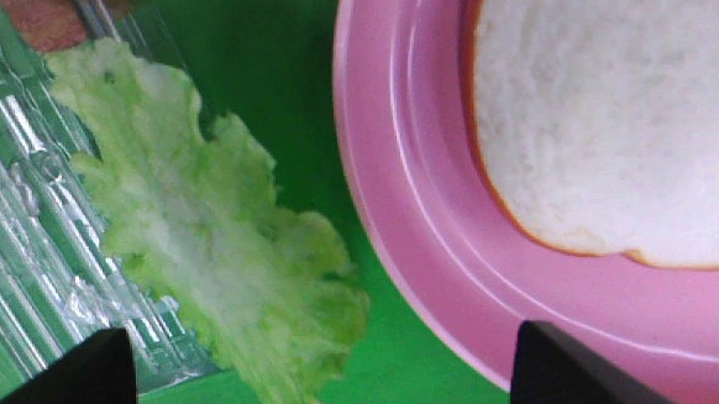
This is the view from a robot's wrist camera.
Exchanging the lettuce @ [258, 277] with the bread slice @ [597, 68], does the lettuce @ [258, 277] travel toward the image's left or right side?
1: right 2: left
1
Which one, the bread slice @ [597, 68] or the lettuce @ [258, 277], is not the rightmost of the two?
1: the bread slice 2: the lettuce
2
